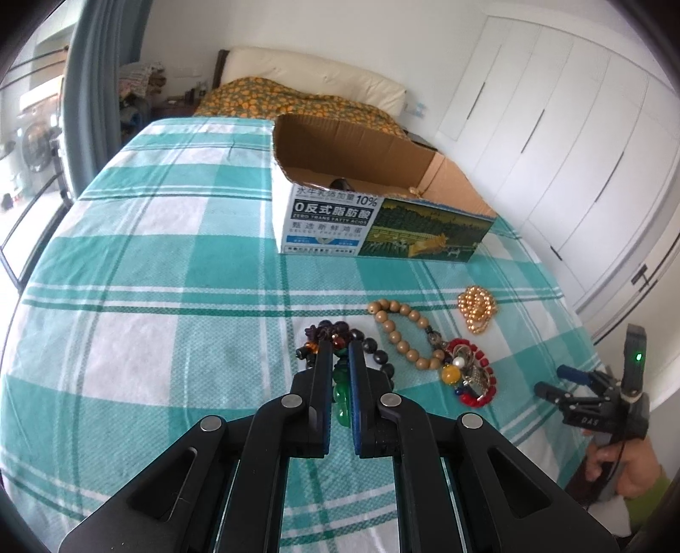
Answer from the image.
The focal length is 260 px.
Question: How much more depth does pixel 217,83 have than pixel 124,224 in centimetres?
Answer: 135 cm

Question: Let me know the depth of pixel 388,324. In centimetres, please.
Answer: 23 cm

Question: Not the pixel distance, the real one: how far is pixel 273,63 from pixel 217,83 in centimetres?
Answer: 51 cm

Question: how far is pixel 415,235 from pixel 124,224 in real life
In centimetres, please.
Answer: 34 cm

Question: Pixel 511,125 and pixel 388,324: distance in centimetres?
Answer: 251 cm

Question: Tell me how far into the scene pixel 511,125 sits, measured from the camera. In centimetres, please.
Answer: 164 cm

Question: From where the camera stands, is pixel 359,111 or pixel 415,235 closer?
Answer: pixel 415,235

